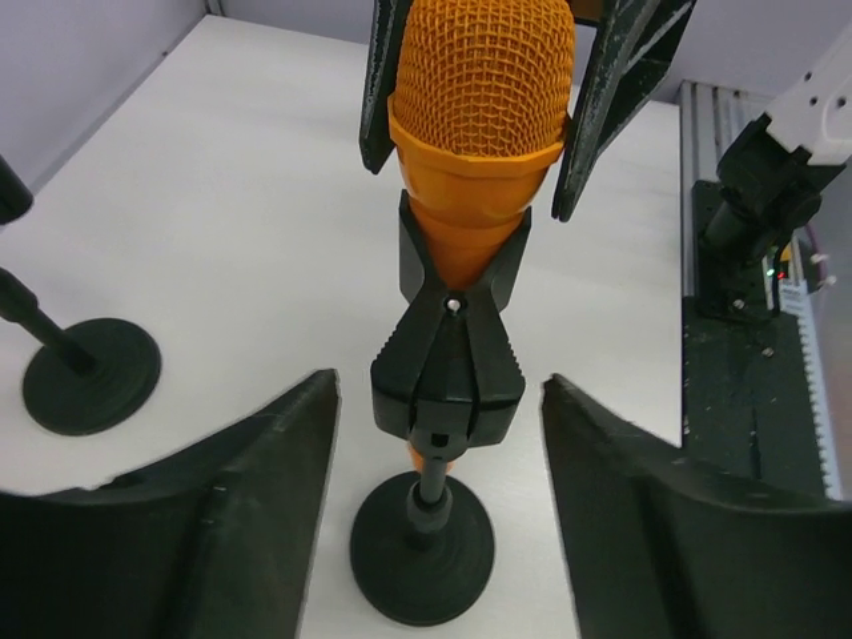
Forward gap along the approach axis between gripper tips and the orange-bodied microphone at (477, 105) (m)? Approximately 0.030 meters
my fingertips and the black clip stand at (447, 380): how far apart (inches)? Approximately 0.8 inches
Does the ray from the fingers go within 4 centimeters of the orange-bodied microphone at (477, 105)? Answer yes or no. No
